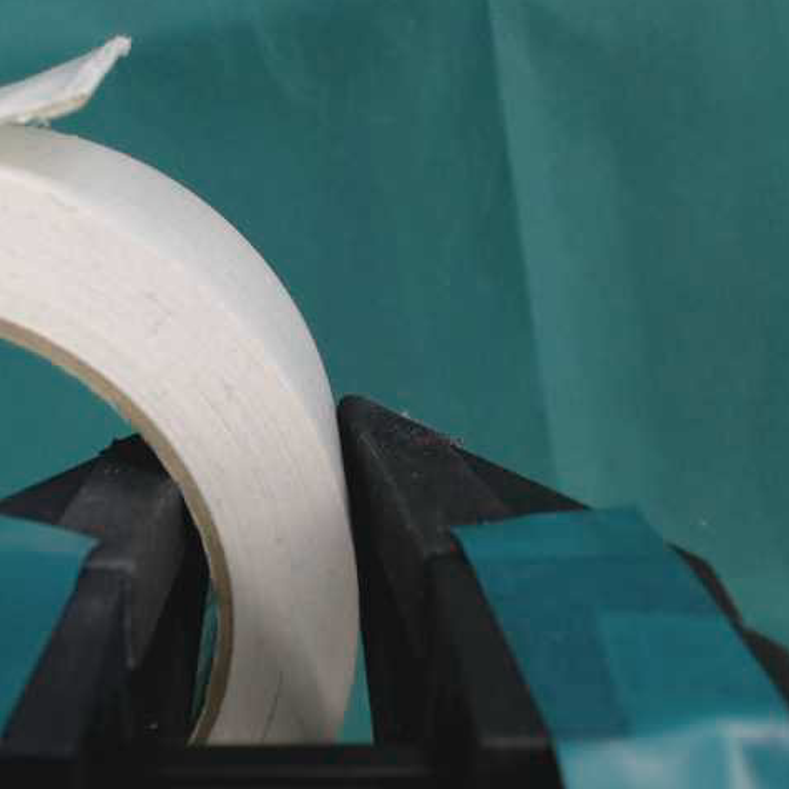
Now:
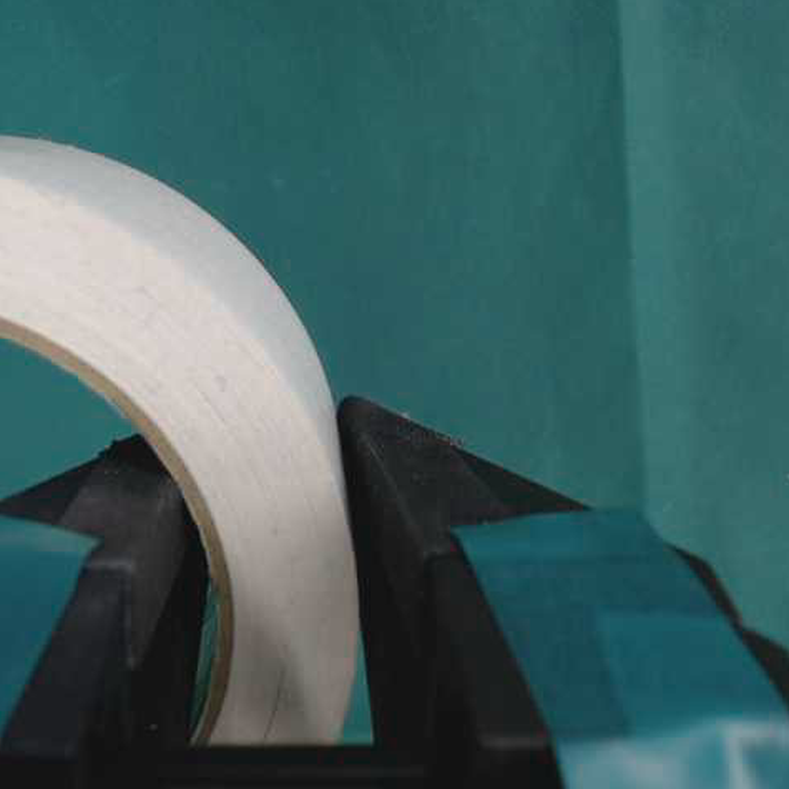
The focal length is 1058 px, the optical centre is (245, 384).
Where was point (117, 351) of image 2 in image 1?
moved
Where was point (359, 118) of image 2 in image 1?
[312, 152]
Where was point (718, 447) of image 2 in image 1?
[669, 443]
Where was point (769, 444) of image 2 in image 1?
[718, 437]
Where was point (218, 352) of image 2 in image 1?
moved
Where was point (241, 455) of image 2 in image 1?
moved
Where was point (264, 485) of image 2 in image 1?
moved
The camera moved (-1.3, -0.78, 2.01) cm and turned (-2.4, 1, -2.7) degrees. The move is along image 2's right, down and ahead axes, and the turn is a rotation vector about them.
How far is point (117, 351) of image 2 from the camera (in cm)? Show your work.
In image 1: it moved, so can't triangulate
Depth by eye ≈ 11.0 cm
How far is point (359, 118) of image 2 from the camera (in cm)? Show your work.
In image 1: (312, 152)
Lens distortion: small
With the camera's turn undone = (312, 152) rotated by (2.4, -1, 2.7) degrees = (306, 108)
Shift in x = 306 - 359 = -53 px
Pixels from centre = 306 - 245 = 61 px
Depth = (focal length · move right - pixels from centre · move ahead) / shift = (1058 · (-1.3) - 61 · 2.01) / (-53) = (-1375.4 - 122.61) / (-53) = -1498.01 / (-53) = 28.3 cm
